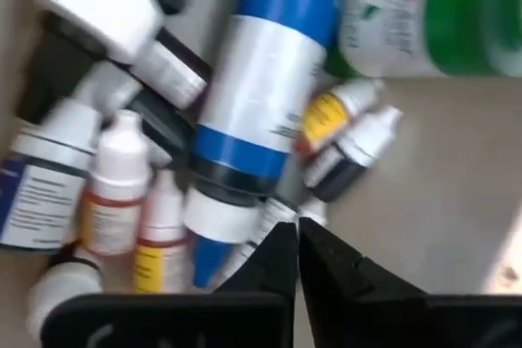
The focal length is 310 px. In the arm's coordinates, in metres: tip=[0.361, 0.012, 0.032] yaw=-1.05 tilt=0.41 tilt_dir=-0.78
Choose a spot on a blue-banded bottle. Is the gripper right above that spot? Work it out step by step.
Blue-banded bottle: pixel (249, 106)
Going straight down, the gripper lands at: (273, 209)
Gap right in the image ≈ -0.016 m
Gap up in the image ≈ 0.041 m
Image right, in the arm's axes = (cos(yaw), sin(yaw)) = (cos(-1.05), sin(-1.05)) = (0.498, -0.867)
Image up, in the arm's axes = (-sin(yaw), cos(yaw)) = (0.867, 0.498)
Move = gap right × image right + gap up × image up = -0.016 × (0.498, -0.867) + 0.041 × (0.867, 0.498) = (0.028, 0.034) m
Goal = tip + move = (0.361, 0.012) + (0.028, 0.034) = (0.389, 0.046) m
Length of the move = √(0.028² + 0.034²) = 0.044 m
Lined up (within 0.02 m)? 0.044 ≥ 0.02, so no
